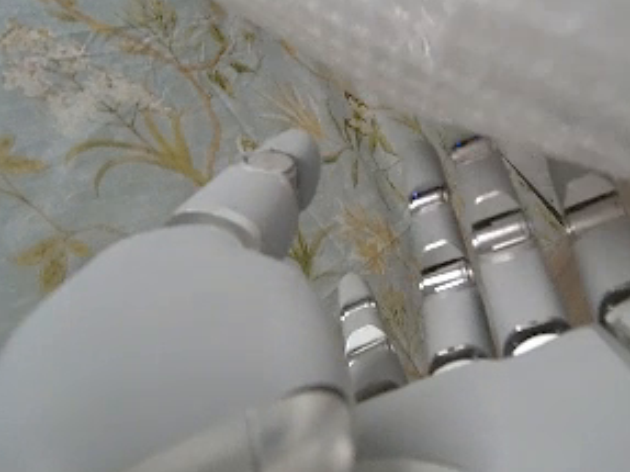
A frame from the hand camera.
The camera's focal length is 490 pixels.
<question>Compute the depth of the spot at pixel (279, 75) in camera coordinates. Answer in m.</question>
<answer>Roughly 0.697m.</answer>
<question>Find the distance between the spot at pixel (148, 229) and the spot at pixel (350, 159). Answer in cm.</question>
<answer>Around 30.5cm.</answer>
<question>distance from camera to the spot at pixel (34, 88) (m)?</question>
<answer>Its depth is about 0.491m.</answer>
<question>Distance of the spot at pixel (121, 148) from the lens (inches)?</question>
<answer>19.7in or so.</answer>
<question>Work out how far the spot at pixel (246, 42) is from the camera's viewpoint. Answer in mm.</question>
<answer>I'd estimate 697mm.</answer>
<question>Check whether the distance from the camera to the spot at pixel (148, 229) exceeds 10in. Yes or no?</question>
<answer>Yes.</answer>
